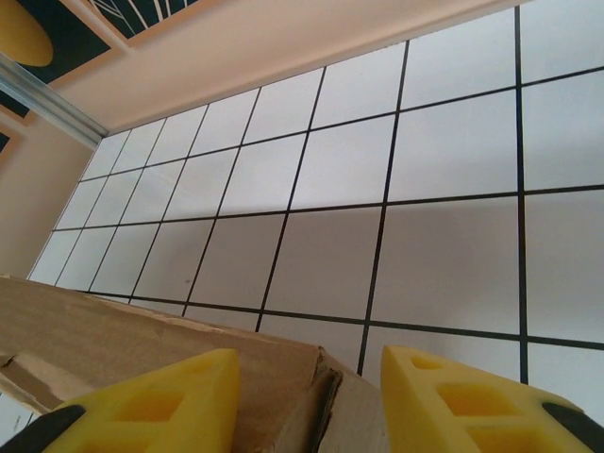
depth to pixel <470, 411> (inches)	2.8
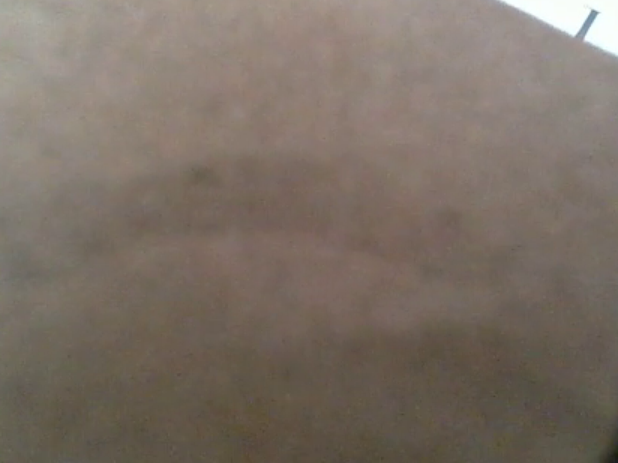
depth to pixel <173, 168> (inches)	8.5
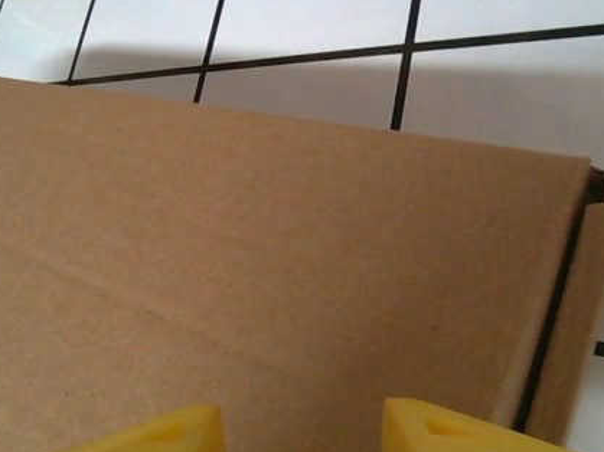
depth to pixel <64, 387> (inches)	5.2
